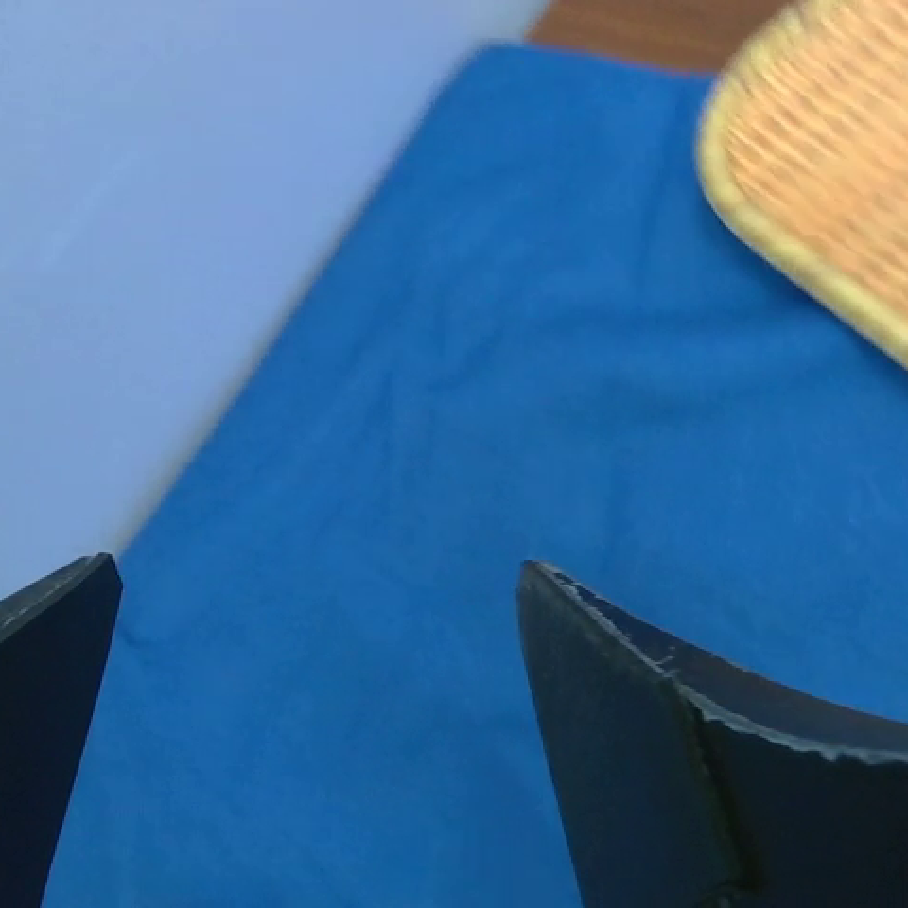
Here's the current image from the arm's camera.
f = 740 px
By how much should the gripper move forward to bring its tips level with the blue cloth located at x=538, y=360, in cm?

Along the gripper's pointing direction, the blue cloth located at x=538, y=360 lies ahead of the fingertips by 15.7 cm.

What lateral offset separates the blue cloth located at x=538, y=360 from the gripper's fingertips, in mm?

The lateral shift required before the jaws line up with the blue cloth located at x=538, y=360 is 86 mm to the right.

